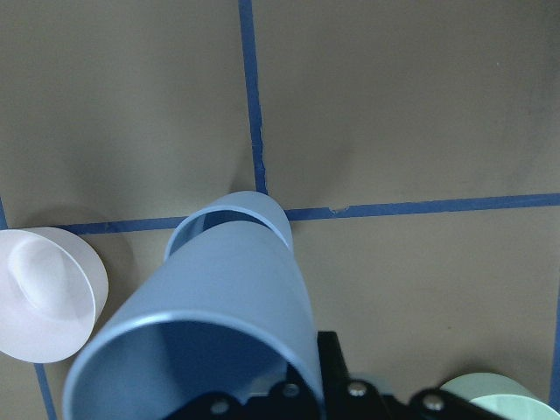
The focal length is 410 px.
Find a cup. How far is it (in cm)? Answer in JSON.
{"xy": [53, 275], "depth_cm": 37.0}
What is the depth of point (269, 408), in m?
0.11
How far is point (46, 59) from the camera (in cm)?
32.7
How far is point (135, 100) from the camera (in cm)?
32.8
